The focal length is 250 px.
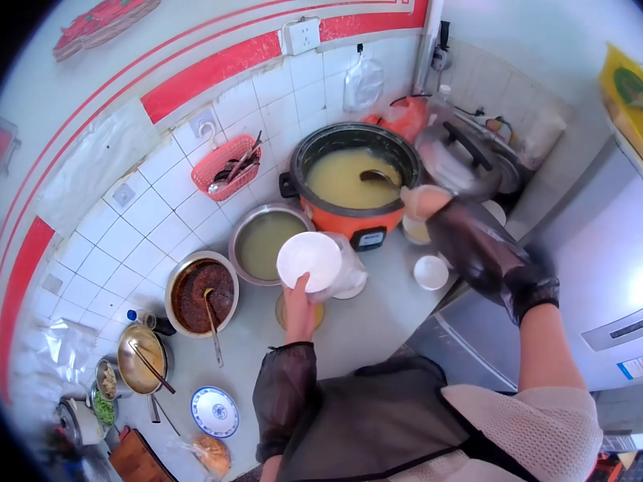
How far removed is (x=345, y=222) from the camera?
66.4cm

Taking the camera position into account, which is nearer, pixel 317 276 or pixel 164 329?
pixel 317 276

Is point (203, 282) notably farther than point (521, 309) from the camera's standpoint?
Yes

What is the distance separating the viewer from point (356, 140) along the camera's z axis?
80.6cm

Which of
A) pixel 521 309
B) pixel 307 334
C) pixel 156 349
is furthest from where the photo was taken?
pixel 156 349

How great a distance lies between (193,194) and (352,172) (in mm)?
476

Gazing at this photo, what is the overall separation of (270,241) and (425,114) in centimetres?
73.7

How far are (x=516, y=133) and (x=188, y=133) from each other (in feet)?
3.344

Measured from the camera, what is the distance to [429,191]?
1.297 ft

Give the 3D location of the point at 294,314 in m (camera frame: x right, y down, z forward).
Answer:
(-0.049, 0.132, 0.429)

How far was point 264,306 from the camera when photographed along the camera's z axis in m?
0.763

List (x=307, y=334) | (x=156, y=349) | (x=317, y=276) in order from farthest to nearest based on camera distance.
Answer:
(x=156, y=349)
(x=317, y=276)
(x=307, y=334)

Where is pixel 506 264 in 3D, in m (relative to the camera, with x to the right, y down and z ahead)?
(0.270, 0.033, 0.288)

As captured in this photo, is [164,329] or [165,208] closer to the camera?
[165,208]

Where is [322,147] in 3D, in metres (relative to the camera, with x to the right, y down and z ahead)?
(0.000, -0.309, 0.773)

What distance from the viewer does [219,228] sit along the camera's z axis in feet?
2.425

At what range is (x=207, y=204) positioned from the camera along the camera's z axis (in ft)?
2.144

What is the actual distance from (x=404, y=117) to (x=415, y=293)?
64.5cm

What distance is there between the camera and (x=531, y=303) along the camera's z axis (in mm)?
244

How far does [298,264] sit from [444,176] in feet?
1.898

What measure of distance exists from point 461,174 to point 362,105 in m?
0.404

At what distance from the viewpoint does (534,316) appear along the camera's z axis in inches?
8.66

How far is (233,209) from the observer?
0.734 m
